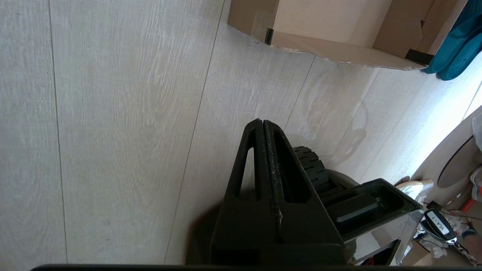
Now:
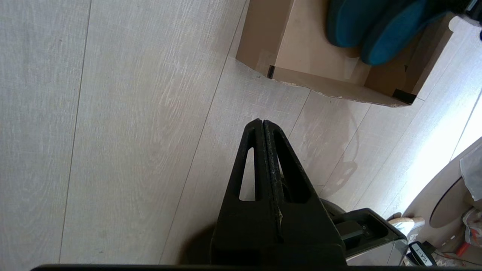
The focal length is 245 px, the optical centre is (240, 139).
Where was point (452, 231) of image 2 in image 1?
[459, 190]
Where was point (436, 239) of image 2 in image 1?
[443, 198]
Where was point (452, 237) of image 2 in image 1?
[458, 195]
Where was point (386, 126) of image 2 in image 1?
[397, 88]
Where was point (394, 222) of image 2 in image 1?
[403, 186]
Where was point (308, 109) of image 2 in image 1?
[314, 76]
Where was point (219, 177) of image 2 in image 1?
[221, 156]
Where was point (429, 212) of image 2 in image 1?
[437, 173]
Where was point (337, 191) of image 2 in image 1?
[345, 160]
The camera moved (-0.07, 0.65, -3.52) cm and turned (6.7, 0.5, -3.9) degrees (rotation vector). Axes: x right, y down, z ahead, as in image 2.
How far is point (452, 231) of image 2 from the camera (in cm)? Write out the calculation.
Same point in image 1: (459, 190)
Lens distortion: small
Corrected for the turn = (459, 190) rotated by (-6.7, -0.5, 3.9) degrees = (458, 236)
Shift in x = 458 - 452 = 6 px, too small to triangulate
Depth by eye ≈ 128.0 cm
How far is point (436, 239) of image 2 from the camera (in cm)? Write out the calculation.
Same point in image 1: (443, 198)
Lens distortion: small
Corrected for the turn = (443, 198) rotated by (-6.7, -0.5, 3.9) degrees = (442, 243)
Shift in x = 442 - 436 = 6 px, too small to triangulate
Depth by eye ≈ 124.1 cm
